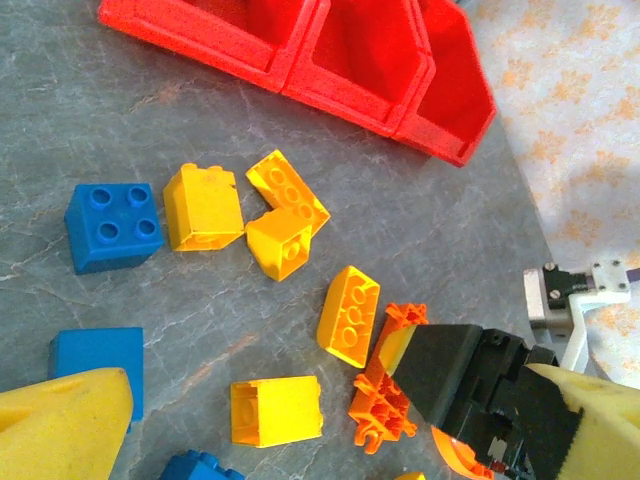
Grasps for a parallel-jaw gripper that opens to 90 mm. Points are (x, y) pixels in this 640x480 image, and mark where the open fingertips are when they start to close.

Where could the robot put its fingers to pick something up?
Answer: [[158, 166], [231, 262]]

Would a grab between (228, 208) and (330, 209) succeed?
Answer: No

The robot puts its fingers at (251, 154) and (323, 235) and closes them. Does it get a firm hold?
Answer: Yes

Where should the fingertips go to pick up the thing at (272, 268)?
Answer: [[235, 163], [315, 266]]

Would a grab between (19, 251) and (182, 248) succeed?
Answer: Yes

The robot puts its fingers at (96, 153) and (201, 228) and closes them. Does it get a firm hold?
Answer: No

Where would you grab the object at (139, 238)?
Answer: [[43, 241], [163, 229]]

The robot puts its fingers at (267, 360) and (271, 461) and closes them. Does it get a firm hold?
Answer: Yes

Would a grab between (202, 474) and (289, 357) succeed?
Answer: No

